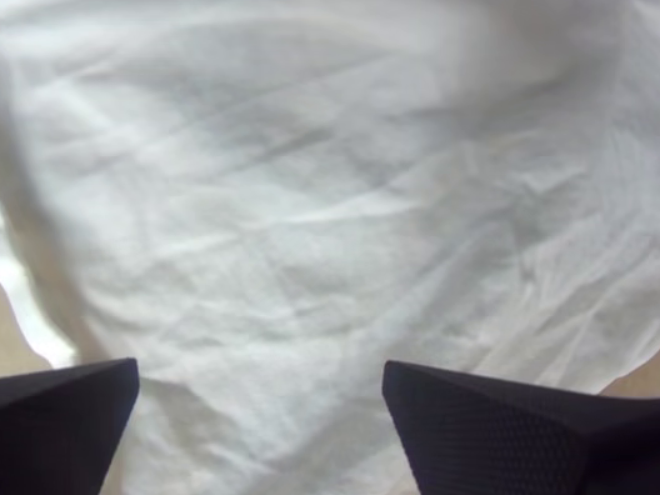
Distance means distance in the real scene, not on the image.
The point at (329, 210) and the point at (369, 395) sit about 7 centimeters from each other.
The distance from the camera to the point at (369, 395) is 16 centimeters.
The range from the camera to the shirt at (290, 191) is 15 centimeters.
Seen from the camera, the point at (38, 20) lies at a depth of 13 centimeters.
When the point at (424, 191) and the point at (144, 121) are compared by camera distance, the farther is the point at (424, 191).
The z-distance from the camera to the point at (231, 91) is 15 centimeters.
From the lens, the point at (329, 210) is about 16 centimeters away.
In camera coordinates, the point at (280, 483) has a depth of 16 centimeters.
